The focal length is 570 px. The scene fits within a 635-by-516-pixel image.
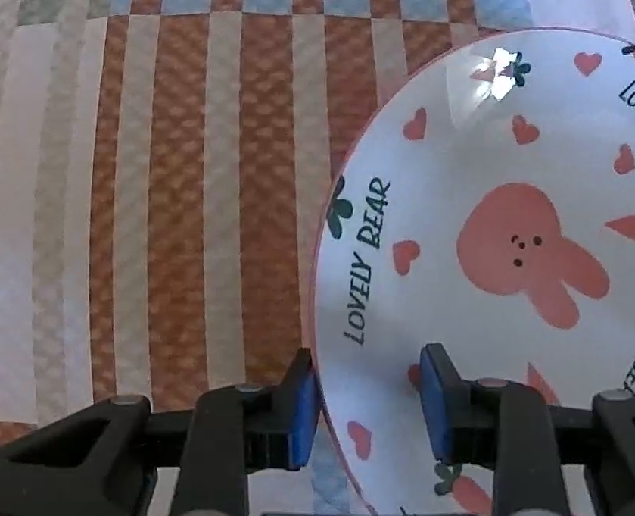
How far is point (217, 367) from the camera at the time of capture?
194 mm

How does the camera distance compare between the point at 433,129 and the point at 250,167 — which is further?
the point at 250,167

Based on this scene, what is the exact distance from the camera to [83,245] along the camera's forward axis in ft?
0.64

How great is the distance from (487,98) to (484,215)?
0.04 m

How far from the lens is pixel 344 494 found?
192mm

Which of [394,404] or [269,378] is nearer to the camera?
[394,404]

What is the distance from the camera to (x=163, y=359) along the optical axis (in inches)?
7.59

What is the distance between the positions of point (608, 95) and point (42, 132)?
0.717 ft

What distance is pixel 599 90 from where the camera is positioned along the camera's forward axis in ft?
0.61

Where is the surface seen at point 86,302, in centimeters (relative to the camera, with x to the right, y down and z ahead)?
(-8.4, 1.7, 19.2)

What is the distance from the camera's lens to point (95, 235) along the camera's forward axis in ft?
0.64

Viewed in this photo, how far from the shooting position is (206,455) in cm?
7.9

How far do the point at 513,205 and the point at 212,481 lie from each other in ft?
0.50

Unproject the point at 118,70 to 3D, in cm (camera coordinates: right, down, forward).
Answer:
(-8.0, -7.3, 20.5)

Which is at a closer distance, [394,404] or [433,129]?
[394,404]

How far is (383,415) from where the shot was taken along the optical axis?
0.15 meters

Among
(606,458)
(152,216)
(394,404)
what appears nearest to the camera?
(606,458)

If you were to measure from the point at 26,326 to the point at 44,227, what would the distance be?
1.47 inches

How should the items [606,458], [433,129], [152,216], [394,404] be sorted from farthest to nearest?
[152,216], [433,129], [394,404], [606,458]

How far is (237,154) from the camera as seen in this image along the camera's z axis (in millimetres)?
205

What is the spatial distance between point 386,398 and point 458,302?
45mm

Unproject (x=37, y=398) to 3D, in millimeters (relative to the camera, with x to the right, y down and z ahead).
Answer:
(-104, 52, 185)

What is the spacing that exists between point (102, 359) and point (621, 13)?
28.7 centimetres
